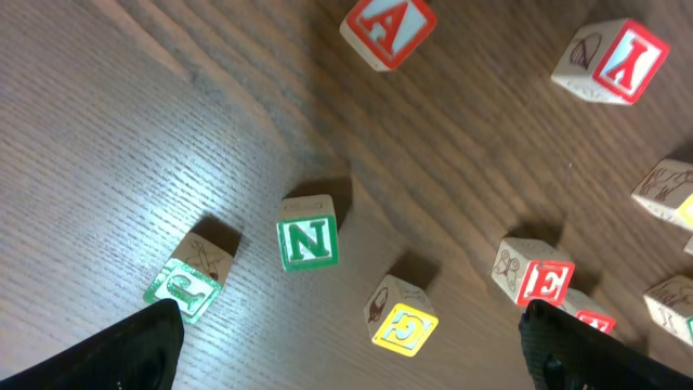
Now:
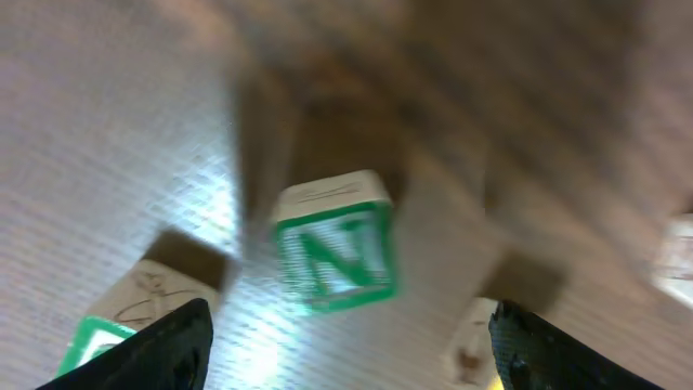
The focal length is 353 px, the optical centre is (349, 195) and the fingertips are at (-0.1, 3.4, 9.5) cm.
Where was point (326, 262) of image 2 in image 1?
[301, 243]
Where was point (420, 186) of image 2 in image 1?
[358, 208]
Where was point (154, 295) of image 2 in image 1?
[200, 253]
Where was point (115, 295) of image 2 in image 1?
[181, 249]
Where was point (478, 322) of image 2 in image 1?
[384, 287]
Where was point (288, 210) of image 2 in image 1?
[284, 214]
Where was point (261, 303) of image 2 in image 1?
[256, 265]
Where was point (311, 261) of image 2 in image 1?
[293, 242]
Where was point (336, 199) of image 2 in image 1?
[310, 211]
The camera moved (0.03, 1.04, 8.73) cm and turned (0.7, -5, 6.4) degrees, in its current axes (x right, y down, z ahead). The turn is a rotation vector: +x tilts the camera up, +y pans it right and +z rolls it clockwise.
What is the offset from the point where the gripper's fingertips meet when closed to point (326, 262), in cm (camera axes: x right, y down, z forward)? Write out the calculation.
In image 1: (301, 243)
Lens distortion: small, but the shift is too small to rely on once the turn is undone
Estimated depth ≈ 9.0 cm
Right of the camera = (x - centre x) · depth / focal length = (326 - 349) · 9.0 / 353 = -0.6 cm
Down from the camera = (y - centre y) · depth / focal length = (262 - 195) · 9.0 / 353 = 1.7 cm
From the fingertips = (right, down, depth) - fingertips = (-0.6, 1.7, 9.0) - (-0.1, 3.4, 9.5) = (-0.5, -1.7, -0.5) cm
Would the fingertips close on that exact spot? maybe
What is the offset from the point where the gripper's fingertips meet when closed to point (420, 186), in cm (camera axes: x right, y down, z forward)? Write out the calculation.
In image 1: (358, 208)
Lens distortion: small
With the camera's turn undone = (358, 208) rotated by (-0.7, 5, -6.4) degrees = (391, 210)
Shift in x = 391 - 420 = -29 px
Pixels from centre = 391 - 349 = 42 px
Depth = (focal length · move right - pixels from centre · move ahead) / shift = (353 · 0.03 - 42 · 8.73) / (-29) = (10.59 - 366.66) / (-29) = -356.07 / (-29) = 12.3 cm
Right of the camera = (x - centre x) · depth / focal length = (420 - 349) · 12.3 / 353 = 2.5 cm
Down from the camera = (y - centre y) · depth / focal length = (186 - 195) · 12.3 / 353 = -0.3 cm
From the fingertips = (right, down, depth) - fingertips = (2.5, -0.3, 12.3) - (-0.1, 3.4, 9.5) = (2.6, -3.7, 2.8) cm
Would the fingertips close on that exact spot? no
